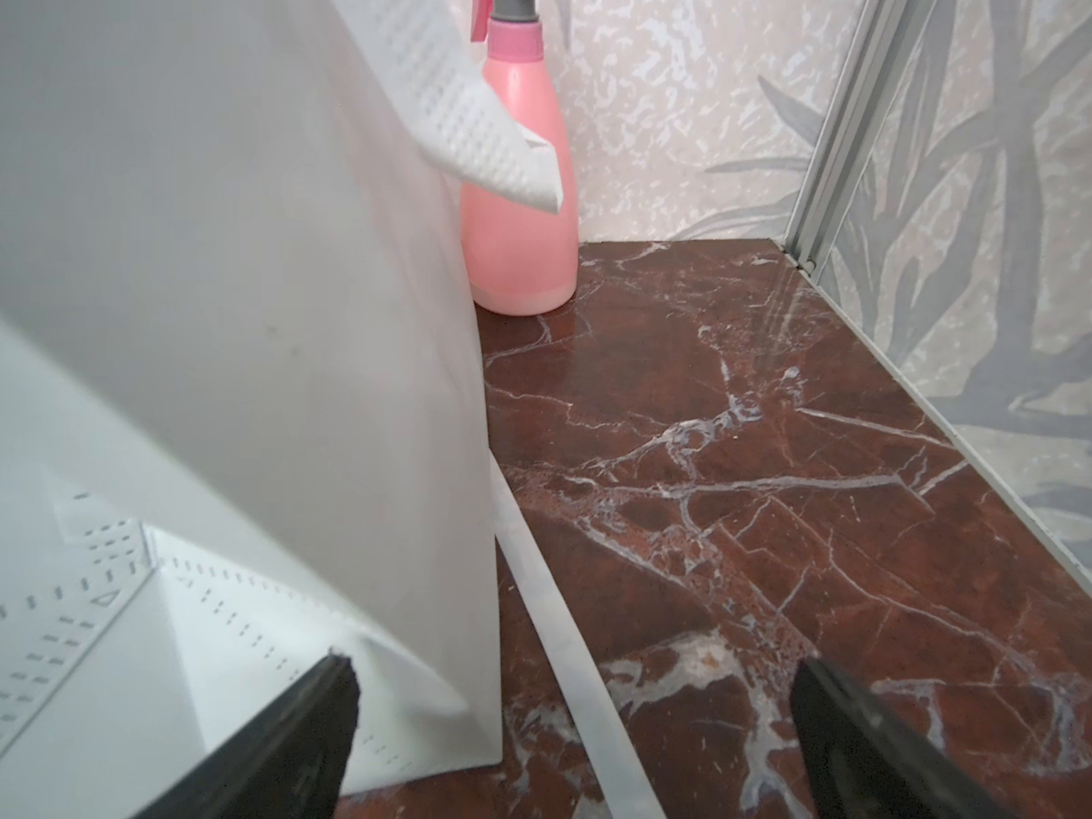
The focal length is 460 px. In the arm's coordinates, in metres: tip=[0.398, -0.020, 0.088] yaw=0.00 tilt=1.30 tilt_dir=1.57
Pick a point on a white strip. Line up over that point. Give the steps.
White strip: at (627, 792)
Where the gripper would land: (572, 779)
Gap right in the image ≈ 0.018 m
Gap up in the image ≈ -0.003 m
Image right, in the arm's axes = (cos(yaw), sin(yaw)) = (cos(0.00), sin(0.00)) = (1.000, 0.000)
Image up, in the arm's axes = (-sin(yaw), cos(yaw)) = (0.000, 1.000)
Move = gap right × image right + gap up × image up = 0.018 × (1.000, 0.000) + (-0.003) × (0.000, 1.000) = (0.018, -0.003) m
New position = tip + move = (0.398, -0.020) + (0.018, -0.003) = (0.416, -0.023) m
Distance to move = √(0.018² + (-0.003)²) = 0.018 m
Lined up already (within 0.02 m)? 0.018 < 0.02, so yes
